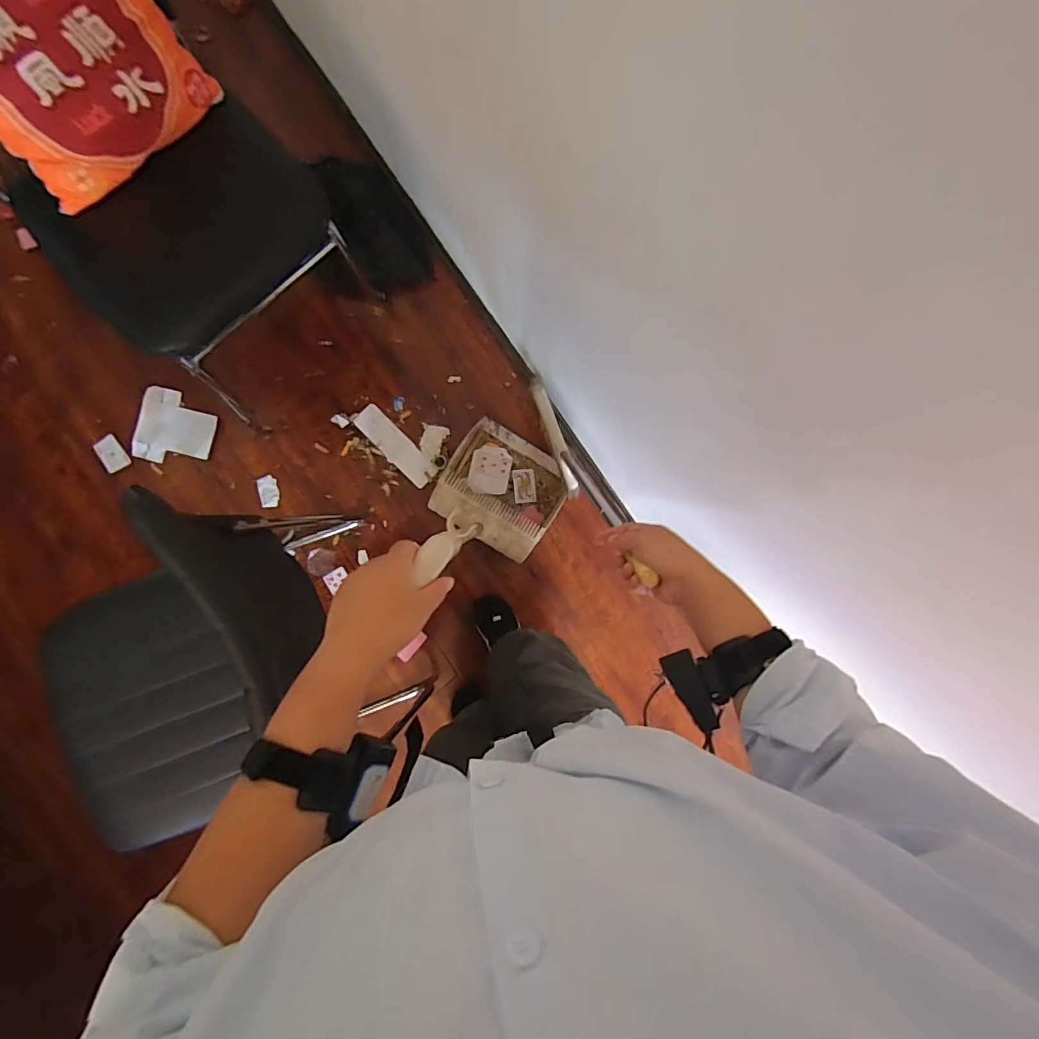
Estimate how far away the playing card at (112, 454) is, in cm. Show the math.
Opposite edges: (100, 438), (122, 469)
Actual span ≈ 8.9 cm
Span in the image = √((122 - 100)² + (469 - 438)²) = 38 px
Focal length ≈ 500 px
Depth = focal length × actual span / span in the image = 500 × 8.9 / 38 = 117.1 cm
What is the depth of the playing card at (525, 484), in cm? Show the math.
Opposite edges: (522, 468), (525, 505)
Actual span ≈ 9.4 cm
Span in the image = √((525 - 522)² + (505 - 468)²) = 37 px
Depth = focal length × actual span / span in the image = 500 × 9.4 / 37 = 127.0 cm
